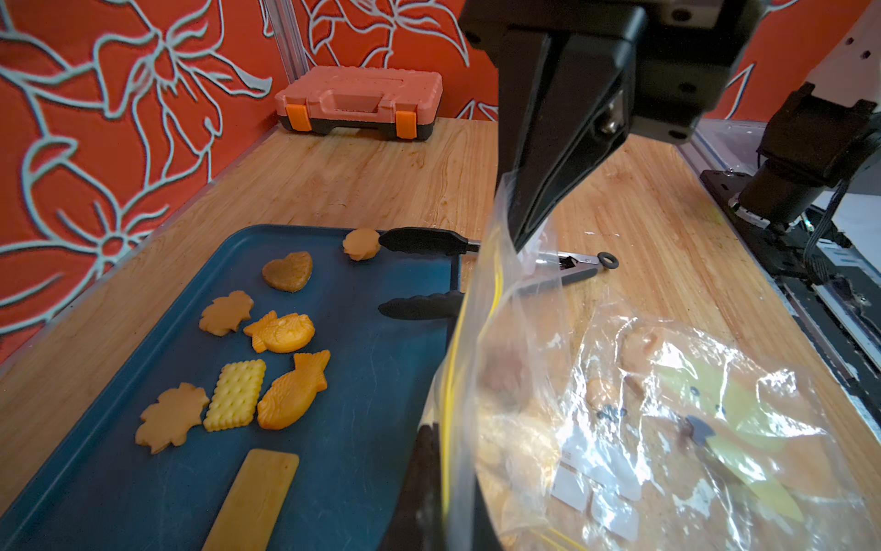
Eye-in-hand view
Your fingertips get to the dark blue rectangular plastic tray @ column 108, row 496 if you move the hand 22.0 centimeters to the left, 12.8 centimeters down and 5.4 centimeters forward.
